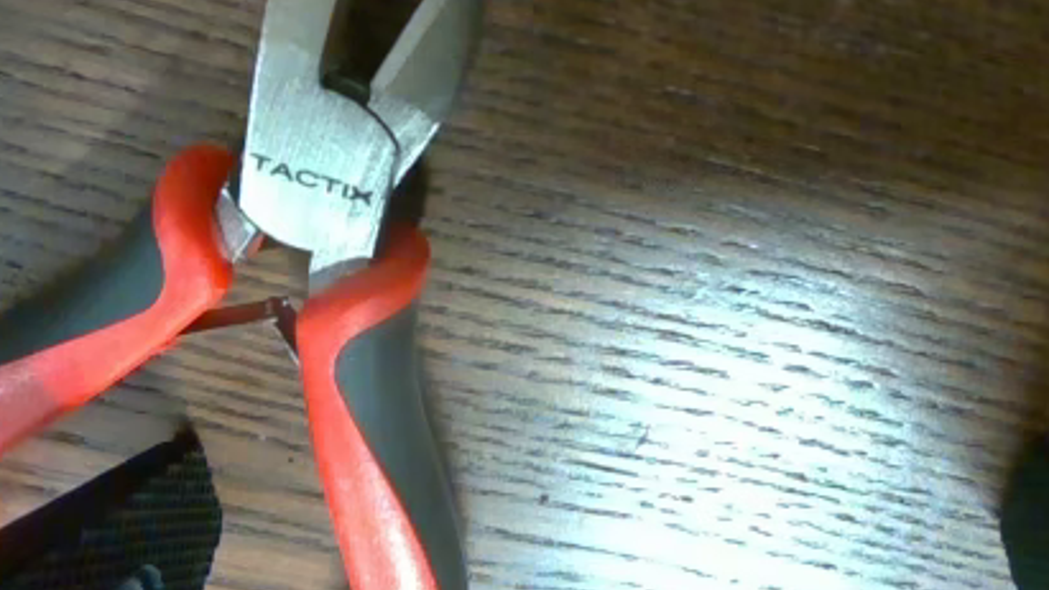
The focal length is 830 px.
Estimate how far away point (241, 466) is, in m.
0.097
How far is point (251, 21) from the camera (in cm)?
7.4
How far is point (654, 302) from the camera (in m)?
0.087
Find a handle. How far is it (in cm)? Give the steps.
Position in the image: (379, 463)
Opposite edges: (315, 449), (431, 436)
Apparent size = √((431 − 315)² + (449 − 436)²) = 117 px
Actual size ≈ 1.2 cm
Distance from the camera = focal length × actual size ÷ apparent size = 830 × 1.2 ÷ 117 = 8.5 cm
